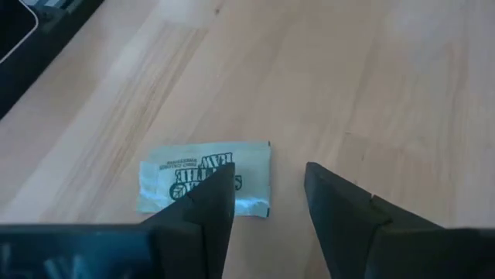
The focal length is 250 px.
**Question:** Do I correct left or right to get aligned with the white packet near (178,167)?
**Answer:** Left

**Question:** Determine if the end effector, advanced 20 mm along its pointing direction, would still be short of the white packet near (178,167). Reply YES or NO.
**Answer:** NO

